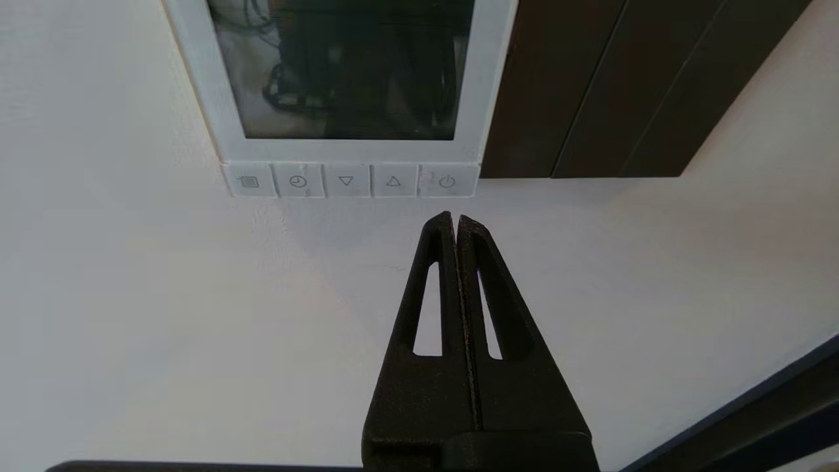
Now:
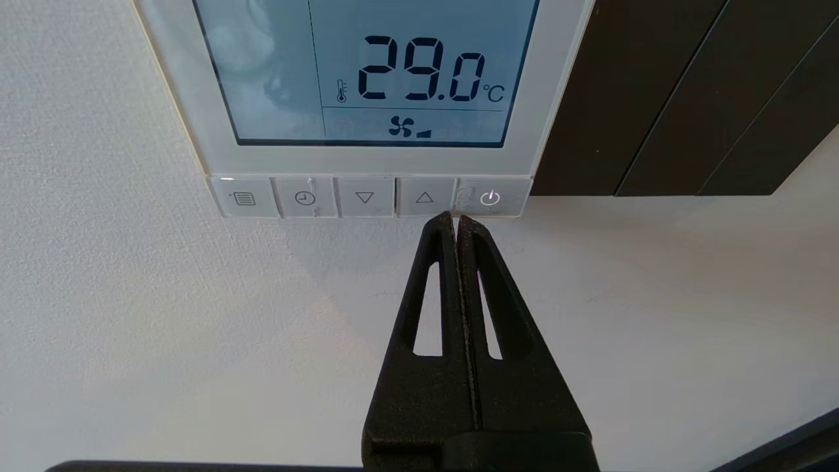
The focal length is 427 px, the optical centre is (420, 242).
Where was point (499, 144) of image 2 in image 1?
[451, 137]
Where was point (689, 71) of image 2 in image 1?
[595, 78]
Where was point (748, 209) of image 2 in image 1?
[667, 189]
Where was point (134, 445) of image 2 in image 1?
[143, 413]
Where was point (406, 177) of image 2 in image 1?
[378, 164]
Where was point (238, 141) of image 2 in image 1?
[246, 135]
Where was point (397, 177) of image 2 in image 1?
[371, 164]
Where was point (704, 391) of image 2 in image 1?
[656, 357]
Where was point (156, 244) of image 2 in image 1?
[171, 223]
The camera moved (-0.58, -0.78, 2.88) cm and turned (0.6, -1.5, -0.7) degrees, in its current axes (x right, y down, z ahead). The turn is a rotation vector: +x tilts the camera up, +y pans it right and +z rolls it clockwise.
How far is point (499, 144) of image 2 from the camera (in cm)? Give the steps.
Match in image 1: (451, 137)
Lens distortion: small
With the camera's turn undone = (451, 137) rotated by (-0.6, 1.5, 0.7) degrees = (463, 142)
Disparity in x = 463 − 499 = -36 px
Pixels from centre = 463 − 420 = 43 px
Depth = (focal length × move right − pixels from centre × move ahead) ÷ disparity = (427 × (-0.58) − 43 × 2.88) ÷ (-36) = (-247.66 − 123.84) ÷ (-36) = -371.5 ÷ (-36) = 10.3 cm
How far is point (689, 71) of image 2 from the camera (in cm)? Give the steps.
Match in image 1: (595, 78)
Lens distortion: small
With the camera's turn undone = (595, 78) rotated by (-0.6, 1.5, 0.7) degrees = (609, 84)
Disparity in x = 609 − 689 = -80 px
Pixels from centre = 609 − 420 = 189 px
Depth = (focal length × move right − pixels from centre × move ahead) ÷ disparity = (427 × (-0.58) − 189 × 2.88) ÷ (-80) = (-247.66 − 544.32) ÷ (-80) = -791.98 ÷ (-80) = 9.9 cm
